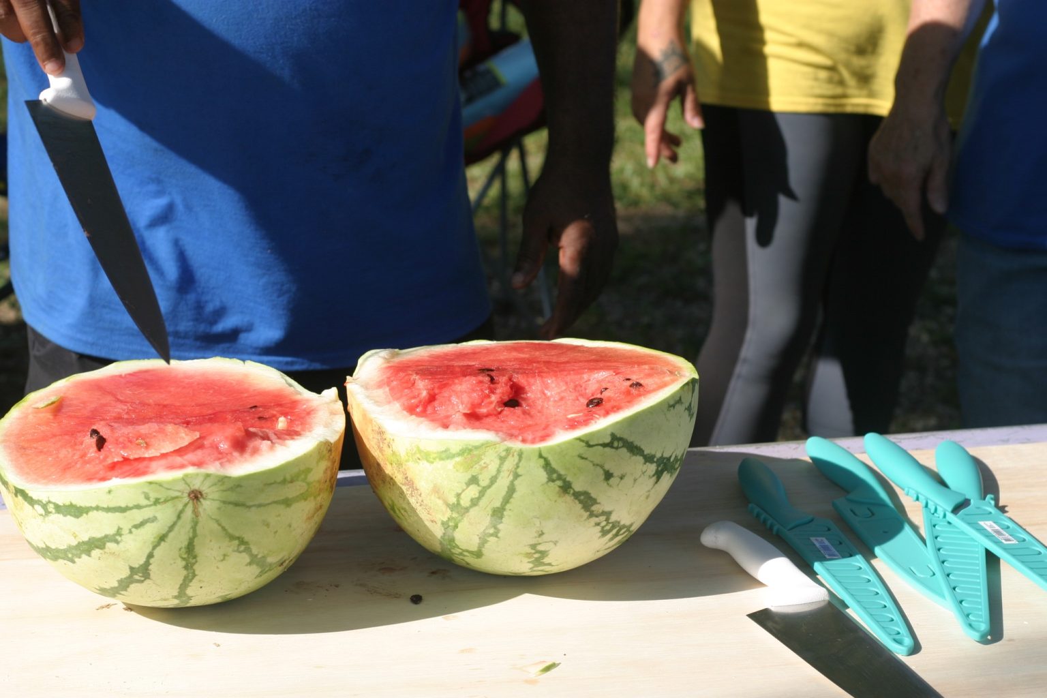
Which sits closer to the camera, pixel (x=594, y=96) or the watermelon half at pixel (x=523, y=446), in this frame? The watermelon half at pixel (x=523, y=446)
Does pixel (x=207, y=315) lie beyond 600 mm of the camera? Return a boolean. True
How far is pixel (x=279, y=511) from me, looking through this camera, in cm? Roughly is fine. 110 cm
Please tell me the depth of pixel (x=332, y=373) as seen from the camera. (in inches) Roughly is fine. 58 in
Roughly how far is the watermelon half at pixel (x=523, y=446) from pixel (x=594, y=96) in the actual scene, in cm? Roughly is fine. 56 cm
